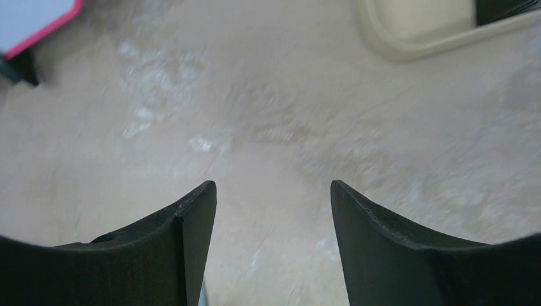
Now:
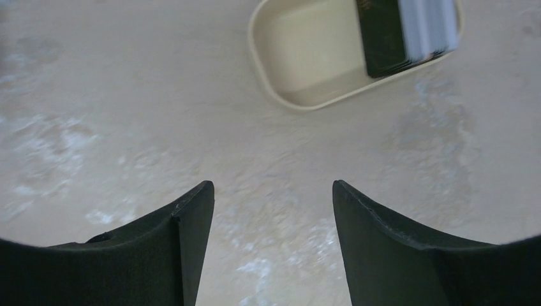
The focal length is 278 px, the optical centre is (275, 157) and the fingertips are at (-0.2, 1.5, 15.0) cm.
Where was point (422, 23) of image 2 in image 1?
out of view
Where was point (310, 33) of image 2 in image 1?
out of view
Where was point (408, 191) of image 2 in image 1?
[509, 156]
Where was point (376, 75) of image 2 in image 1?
[488, 23]
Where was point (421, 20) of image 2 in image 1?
out of view
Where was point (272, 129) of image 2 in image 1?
[368, 75]
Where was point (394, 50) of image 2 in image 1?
out of view
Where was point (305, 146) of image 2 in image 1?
[400, 96]
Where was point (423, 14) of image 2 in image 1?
out of view
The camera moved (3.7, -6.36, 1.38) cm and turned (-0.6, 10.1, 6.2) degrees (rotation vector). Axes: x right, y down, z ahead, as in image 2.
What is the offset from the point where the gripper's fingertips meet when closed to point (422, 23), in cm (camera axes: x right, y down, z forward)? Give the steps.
In image 1: out of view, so can't triangulate
Estimated depth: about 22.7 cm
Right of the camera: about 12.2 cm
Down from the camera: about -11.1 cm
From the fingertips = (right, down, depth) - fingertips = (12.2, -11.1, 22.7) - (-0.2, 1.5, 15.0) = (12.4, -12.6, 7.7) cm
Would closing now pinch that exact spot? no
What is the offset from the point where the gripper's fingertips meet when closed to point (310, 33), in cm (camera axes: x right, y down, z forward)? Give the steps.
In image 1: out of view, so can't triangulate
Estimated depth: about 27.5 cm
Right of the camera = (x - centre x) * depth / focal length = (310 - 275) * 27.5 / 278 = 3.5 cm
Down from the camera = (y - centre y) * depth / focal length = (33 - 157) * 27.5 / 278 = -12.3 cm
From the fingertips = (right, down, depth) - fingertips = (3.5, -12.3, 27.5) - (-0.2, 1.5, 15.0) = (3.7, -13.8, 12.5) cm
Would closing now pinch that exact spot? no
